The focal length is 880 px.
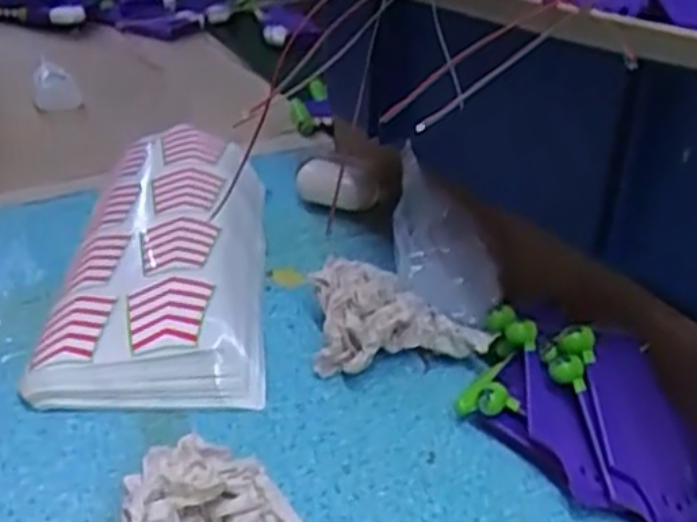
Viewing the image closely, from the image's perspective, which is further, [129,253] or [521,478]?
[129,253]

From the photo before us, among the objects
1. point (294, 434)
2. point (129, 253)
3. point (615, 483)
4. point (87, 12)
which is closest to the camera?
point (615, 483)

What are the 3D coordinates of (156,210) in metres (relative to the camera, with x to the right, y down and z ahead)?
(-0.105, -0.028, 0.478)

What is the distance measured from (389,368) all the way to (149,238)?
0.142 meters

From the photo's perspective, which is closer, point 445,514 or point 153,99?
point 445,514

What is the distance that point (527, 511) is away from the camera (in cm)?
36.0

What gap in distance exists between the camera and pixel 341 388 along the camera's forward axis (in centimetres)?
41.5

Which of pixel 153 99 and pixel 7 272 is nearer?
pixel 7 272

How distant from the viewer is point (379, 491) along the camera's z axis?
36.5 centimetres

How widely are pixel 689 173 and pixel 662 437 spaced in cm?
10.8

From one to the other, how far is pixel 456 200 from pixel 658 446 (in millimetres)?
156

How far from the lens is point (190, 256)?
0.439 m

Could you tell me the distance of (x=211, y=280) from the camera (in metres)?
0.426

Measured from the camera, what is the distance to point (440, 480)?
37.2 cm

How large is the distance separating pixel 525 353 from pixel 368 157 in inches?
7.23

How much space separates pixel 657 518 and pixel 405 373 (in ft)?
0.433

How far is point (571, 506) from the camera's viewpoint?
0.360 meters

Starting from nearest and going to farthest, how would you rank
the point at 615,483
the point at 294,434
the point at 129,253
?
the point at 615,483, the point at 294,434, the point at 129,253

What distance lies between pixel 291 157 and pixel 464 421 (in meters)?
0.272

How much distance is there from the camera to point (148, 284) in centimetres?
42.6

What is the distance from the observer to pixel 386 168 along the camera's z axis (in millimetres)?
528

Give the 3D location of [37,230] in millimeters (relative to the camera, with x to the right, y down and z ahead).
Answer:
(-184, -18, 515)

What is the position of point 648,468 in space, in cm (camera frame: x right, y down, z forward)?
(12.0, 8.3, 35.4)
